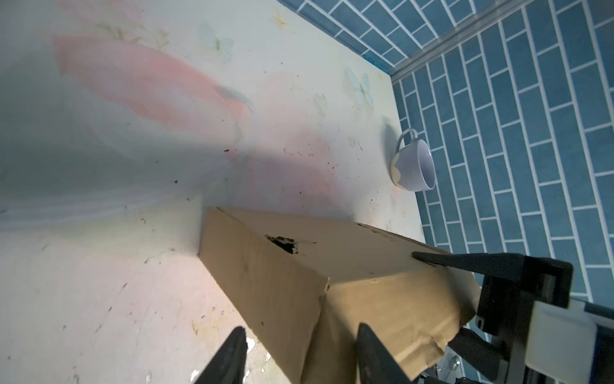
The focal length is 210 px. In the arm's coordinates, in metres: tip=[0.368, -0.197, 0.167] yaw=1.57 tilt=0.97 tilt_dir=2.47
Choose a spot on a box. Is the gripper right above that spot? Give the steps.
Box: at (310, 276)
Where the gripper would land: (184, 297)
Offset right in the picture ≈ 0.010 m
Offset up in the picture ≈ 0.023 m
Picture right, in the arm's axes = (cos(yaw), sin(yaw)) = (cos(1.57), sin(1.57)) = (0.001, 1.000)
Picture up, in the arm's axes = (-sin(yaw), cos(yaw)) = (-1.000, 0.001)
Move = offset right · picture right + offset up · picture up = 0.010 · (0.001, 1.000) + 0.023 · (-1.000, 0.001) = (-0.023, 0.010) m
Target = tip + move = (0.368, -0.197) + (-0.023, 0.010) = (0.345, -0.187) m
Length of the move = √((-0.023)² + 0.010²) = 0.025 m
Lined up (within 0.02 m)? 0.025 ≥ 0.02, so no
